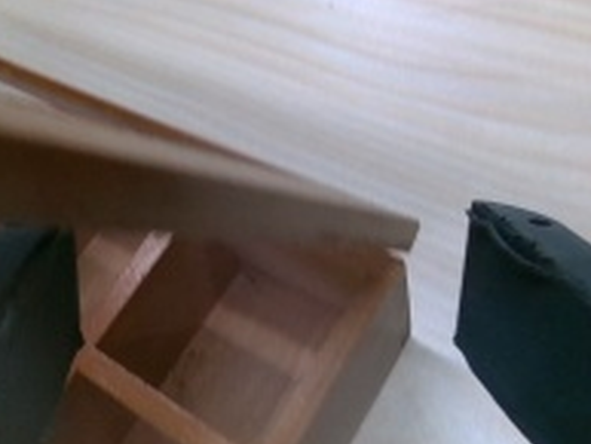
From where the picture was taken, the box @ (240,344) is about 22.9 centimeters away.
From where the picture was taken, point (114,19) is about 33.5 centimeters away.
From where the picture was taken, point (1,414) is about 7.2 centimeters away.
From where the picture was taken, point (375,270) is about 18.0 centimeters away.
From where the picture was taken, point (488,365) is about 9.5 centimeters away.
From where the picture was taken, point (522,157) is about 24.9 centimeters away.
